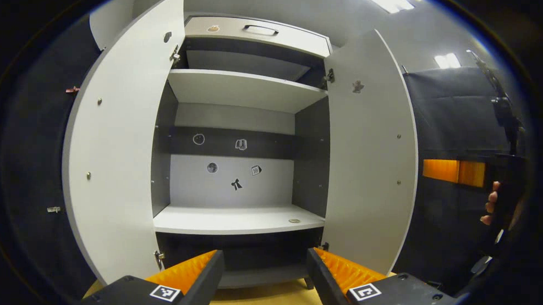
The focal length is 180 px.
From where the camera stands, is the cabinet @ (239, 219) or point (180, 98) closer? Should be the cabinet @ (239, 219).
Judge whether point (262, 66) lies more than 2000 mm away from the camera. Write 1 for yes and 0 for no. 0
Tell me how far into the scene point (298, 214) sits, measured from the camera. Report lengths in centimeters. I'd estimate 54.9 cm.
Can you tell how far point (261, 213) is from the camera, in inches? 21.6 in from the camera.
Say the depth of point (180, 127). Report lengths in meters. Estimated at 0.607 m.
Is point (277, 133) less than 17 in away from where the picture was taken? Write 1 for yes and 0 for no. 0
